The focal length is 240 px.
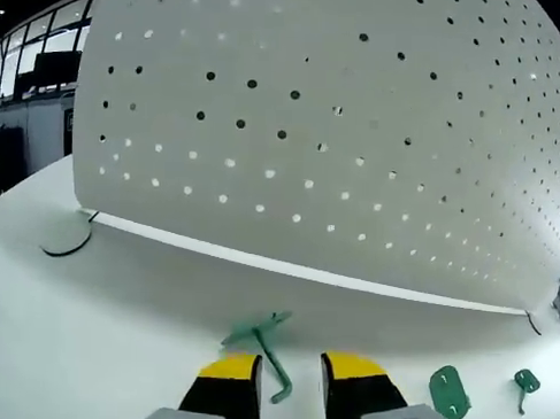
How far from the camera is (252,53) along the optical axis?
120 mm

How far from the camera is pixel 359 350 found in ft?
0.446

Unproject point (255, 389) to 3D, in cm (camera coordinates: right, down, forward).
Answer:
(-1.0, 6.9, 7.4)

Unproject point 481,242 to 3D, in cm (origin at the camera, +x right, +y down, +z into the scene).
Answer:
(19.3, 2.5, 17.2)

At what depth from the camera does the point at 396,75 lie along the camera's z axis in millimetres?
121

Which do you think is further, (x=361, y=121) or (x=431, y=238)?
(x=431, y=238)

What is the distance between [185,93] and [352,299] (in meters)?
0.194

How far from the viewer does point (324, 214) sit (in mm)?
166

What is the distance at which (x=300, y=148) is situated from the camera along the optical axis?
0.146 meters

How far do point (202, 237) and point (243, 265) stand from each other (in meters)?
0.038

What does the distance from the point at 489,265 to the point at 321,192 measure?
212 millimetres

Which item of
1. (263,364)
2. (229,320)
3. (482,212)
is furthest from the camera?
(482,212)

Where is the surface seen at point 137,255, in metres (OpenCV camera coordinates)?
(-0.107, 0.031, 0.156)

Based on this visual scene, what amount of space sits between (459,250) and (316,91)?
0.603 ft

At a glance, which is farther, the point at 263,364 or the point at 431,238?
the point at 431,238

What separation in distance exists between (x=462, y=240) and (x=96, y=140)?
31.5 centimetres

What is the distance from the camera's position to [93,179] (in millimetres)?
155

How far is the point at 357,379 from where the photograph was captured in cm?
7.1

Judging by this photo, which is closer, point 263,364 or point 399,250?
point 263,364

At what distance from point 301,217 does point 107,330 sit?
145 millimetres

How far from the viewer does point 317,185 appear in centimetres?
15.7

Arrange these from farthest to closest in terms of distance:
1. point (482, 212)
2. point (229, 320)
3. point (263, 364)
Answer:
point (482, 212) → point (229, 320) → point (263, 364)

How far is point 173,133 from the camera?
14.2 cm
